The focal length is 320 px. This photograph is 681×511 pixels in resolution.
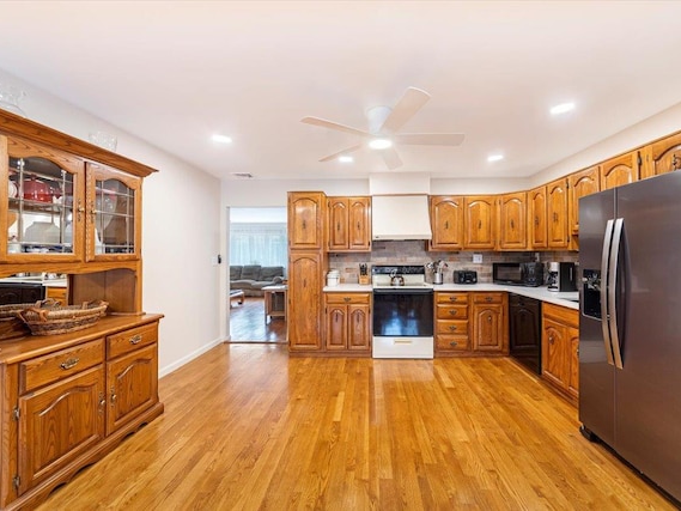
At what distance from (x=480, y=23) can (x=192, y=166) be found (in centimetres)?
374

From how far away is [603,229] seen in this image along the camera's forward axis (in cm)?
203

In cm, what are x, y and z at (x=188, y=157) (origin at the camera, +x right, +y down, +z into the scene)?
(-179, -116, 386)

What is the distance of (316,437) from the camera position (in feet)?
7.76

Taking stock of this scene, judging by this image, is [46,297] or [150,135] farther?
[150,135]

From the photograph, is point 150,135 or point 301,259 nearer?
point 150,135

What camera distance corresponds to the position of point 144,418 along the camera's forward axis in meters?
2.54

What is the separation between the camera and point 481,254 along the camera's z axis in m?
4.70

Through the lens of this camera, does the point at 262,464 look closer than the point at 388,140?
Yes

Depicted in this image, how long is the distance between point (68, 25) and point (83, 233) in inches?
46.3

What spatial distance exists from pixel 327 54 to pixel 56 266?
2061mm

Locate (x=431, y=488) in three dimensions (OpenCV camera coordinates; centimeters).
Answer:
(53, 135, 181)

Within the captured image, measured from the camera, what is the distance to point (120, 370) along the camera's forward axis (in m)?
2.32

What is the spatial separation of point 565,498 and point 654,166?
2.29 meters

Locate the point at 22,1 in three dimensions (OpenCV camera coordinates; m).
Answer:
(-1.44, -1.16, 1.52)

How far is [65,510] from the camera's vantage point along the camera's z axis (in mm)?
1762

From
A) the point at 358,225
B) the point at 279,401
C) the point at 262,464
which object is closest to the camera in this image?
the point at 262,464

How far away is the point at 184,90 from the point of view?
226cm

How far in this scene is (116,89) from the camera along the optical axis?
2282 mm

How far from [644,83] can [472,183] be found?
8.72 ft

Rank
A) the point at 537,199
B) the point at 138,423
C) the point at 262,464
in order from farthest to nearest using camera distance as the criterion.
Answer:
the point at 537,199, the point at 138,423, the point at 262,464

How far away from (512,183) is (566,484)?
3942 millimetres

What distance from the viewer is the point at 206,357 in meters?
4.29
